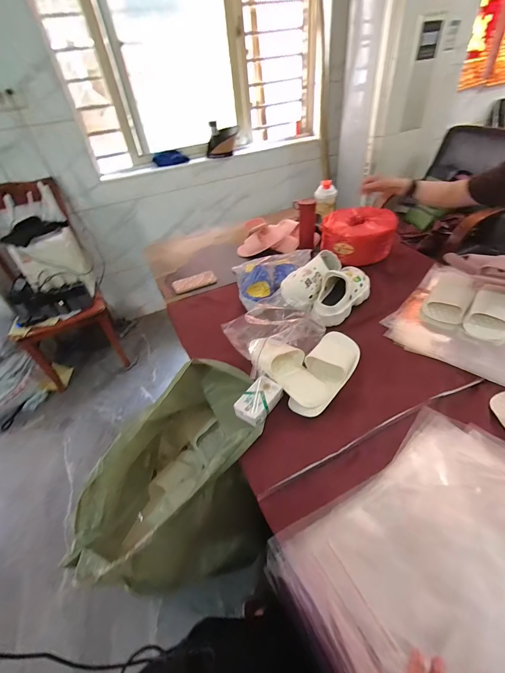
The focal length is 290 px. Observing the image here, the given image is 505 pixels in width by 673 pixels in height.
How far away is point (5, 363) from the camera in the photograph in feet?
4.526

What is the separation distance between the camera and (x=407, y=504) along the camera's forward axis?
1.602 ft

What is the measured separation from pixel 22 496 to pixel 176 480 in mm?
910

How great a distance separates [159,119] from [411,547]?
6.363 feet

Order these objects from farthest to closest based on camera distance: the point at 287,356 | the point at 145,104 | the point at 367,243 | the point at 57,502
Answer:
the point at 145,104, the point at 57,502, the point at 367,243, the point at 287,356

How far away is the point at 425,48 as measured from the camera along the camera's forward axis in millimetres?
1311

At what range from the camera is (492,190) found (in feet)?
3.241

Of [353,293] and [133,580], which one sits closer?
[133,580]

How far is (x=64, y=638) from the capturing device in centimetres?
83.7

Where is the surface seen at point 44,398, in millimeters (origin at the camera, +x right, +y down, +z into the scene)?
(-1039, 313, 1453)

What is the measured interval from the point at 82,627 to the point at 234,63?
236.1cm

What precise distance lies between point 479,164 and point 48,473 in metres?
2.418

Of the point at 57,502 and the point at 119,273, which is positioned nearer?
the point at 57,502

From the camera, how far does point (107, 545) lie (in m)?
0.729

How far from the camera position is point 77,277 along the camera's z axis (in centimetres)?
134.0

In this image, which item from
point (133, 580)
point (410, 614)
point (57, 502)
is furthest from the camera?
point (57, 502)

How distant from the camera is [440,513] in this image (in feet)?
1.542

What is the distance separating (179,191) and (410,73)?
4.124ft

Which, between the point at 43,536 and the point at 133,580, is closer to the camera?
the point at 133,580

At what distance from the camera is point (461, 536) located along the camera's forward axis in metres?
0.443

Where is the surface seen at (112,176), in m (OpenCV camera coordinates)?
(-0.723, -0.829, 1.503)

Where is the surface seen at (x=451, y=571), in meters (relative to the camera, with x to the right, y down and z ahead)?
(0.289, 0.341, 0.421)

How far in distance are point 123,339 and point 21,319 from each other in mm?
523
